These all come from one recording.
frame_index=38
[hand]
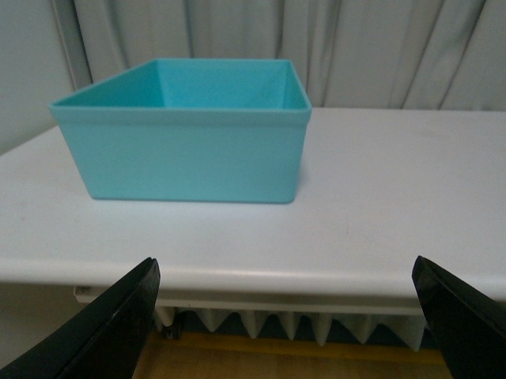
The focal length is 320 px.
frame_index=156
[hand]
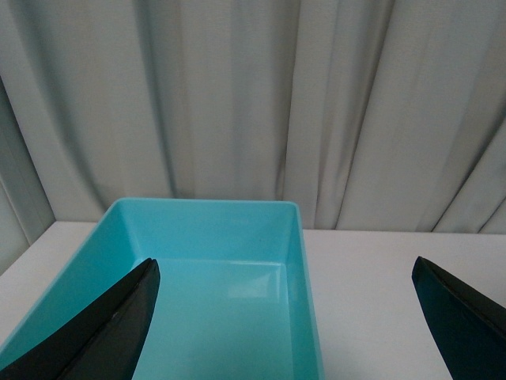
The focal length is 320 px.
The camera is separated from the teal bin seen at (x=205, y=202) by 40.8 centimeters.
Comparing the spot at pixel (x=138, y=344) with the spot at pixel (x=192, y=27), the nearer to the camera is the spot at pixel (x=138, y=344).
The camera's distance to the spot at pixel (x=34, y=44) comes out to 38.0 centimeters.
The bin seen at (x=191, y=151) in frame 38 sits 32.3 centimeters from the camera.
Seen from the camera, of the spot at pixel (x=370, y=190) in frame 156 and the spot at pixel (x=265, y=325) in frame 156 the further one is the spot at pixel (x=370, y=190) in frame 156.
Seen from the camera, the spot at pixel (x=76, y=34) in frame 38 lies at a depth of 61.2 centimeters.
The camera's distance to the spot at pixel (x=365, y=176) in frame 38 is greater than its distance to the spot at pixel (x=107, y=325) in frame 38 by 36.6 centimeters.
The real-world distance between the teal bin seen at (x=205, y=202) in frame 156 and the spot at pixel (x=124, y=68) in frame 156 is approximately 18.9 centimeters.
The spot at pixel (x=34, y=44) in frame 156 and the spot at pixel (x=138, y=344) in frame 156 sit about 43.6 centimeters from each other.
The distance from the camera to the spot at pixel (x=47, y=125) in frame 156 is 42.7 centimeters.
